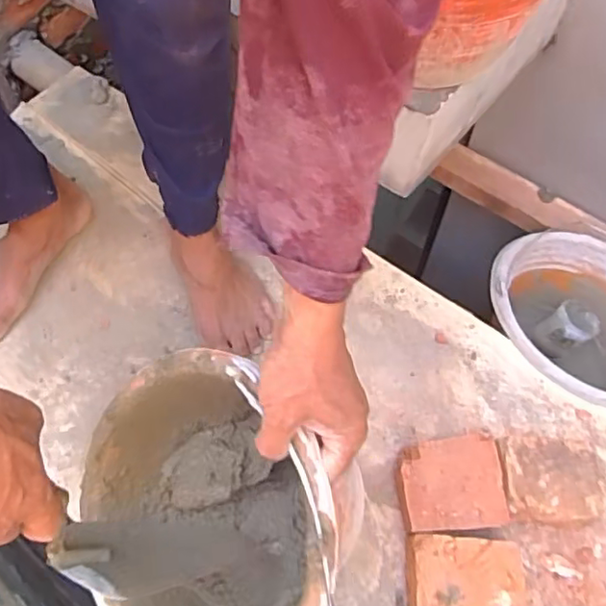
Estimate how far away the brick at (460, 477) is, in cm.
64.3
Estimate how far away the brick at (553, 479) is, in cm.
64.8
